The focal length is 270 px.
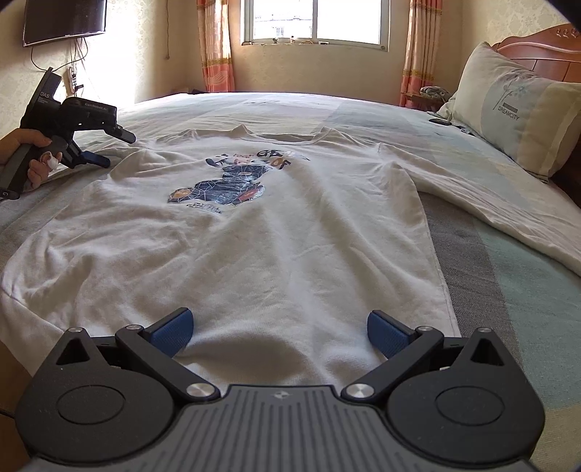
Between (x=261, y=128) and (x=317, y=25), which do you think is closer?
(x=261, y=128)

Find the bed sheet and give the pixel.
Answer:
(526,301)

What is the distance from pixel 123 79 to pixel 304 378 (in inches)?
100.52

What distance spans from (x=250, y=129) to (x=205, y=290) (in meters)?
0.47

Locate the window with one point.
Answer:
(316, 20)

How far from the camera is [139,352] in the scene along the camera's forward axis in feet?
0.22

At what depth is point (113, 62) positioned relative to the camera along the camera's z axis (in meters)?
1.48

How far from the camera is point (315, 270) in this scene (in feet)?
0.59

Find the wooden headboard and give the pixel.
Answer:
(537, 47)

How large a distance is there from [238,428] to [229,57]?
9.492 ft

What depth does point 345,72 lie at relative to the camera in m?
2.06

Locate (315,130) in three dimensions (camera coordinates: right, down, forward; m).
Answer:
(0.069, -0.241, 0.510)

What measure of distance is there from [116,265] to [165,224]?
60 millimetres

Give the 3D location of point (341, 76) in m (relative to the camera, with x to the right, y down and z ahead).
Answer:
(0.562, -1.600, 2.092)

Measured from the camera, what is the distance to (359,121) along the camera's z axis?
0.61 meters

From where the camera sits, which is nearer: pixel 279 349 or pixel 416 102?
pixel 279 349

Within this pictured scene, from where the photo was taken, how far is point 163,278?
0.560 feet

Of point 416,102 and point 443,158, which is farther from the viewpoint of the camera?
point 416,102

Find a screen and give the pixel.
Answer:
(63, 20)

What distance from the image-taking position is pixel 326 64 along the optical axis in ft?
6.78

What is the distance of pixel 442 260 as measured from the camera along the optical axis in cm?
19.6

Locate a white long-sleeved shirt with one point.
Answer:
(275, 239)

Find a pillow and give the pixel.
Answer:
[515,108]
